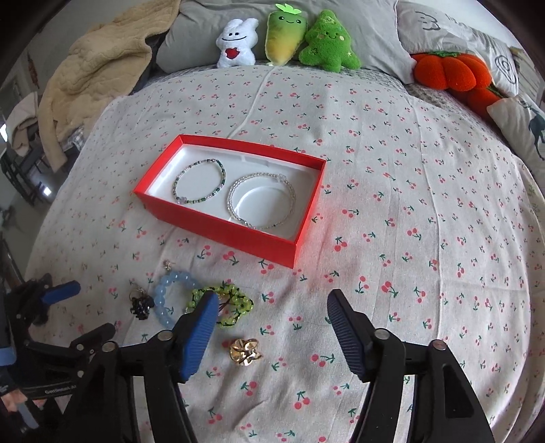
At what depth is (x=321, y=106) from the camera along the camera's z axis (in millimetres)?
282

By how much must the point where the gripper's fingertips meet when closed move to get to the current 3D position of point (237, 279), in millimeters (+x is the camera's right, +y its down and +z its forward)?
(-35, 0, 60)

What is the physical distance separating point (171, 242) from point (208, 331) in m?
0.148

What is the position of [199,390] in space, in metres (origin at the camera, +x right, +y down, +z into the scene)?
(-0.064, 0.129, 0.139)

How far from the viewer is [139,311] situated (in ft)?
0.542

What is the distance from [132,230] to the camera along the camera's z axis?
0.216 metres

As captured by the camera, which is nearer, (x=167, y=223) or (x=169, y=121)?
(x=167, y=223)

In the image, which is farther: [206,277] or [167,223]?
[167,223]

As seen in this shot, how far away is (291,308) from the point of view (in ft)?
0.566

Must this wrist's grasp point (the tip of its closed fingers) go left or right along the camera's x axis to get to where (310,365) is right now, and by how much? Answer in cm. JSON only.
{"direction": "right", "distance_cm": 2.9}

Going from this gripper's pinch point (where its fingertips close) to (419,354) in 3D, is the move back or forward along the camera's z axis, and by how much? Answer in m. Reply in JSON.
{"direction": "back", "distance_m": 0.069}

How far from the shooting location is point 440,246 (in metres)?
0.184

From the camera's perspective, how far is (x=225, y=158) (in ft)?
0.695

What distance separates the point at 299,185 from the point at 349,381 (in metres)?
0.179

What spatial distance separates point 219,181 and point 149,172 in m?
0.082

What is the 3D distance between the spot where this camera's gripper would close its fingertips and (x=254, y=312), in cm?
5.4

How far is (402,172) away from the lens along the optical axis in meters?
0.241

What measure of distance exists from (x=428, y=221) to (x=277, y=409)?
0.813 feet

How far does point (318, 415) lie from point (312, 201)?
0.576 feet

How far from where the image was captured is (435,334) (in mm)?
142

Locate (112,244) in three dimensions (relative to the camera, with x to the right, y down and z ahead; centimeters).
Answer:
(-20.4, 0.6, 20.9)

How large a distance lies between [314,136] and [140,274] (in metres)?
0.283

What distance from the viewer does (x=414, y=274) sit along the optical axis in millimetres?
175

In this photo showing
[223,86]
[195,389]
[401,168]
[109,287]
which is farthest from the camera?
[223,86]

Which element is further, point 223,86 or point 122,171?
point 223,86

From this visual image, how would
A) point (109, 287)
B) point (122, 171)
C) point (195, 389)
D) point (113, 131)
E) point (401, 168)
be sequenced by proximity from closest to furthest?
1. point (195, 389)
2. point (109, 287)
3. point (401, 168)
4. point (122, 171)
5. point (113, 131)

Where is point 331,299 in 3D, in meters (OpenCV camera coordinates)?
(0.031, 0.032, 0.107)
